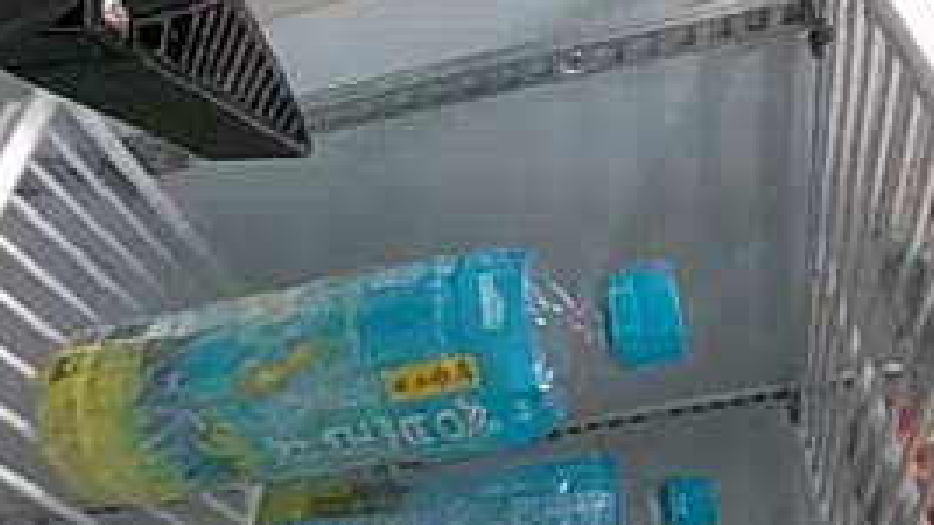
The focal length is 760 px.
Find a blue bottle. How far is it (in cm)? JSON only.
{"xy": [393, 365], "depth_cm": 22.8}
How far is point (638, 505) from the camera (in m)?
0.516
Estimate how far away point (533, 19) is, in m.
0.283
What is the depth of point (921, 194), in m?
0.210
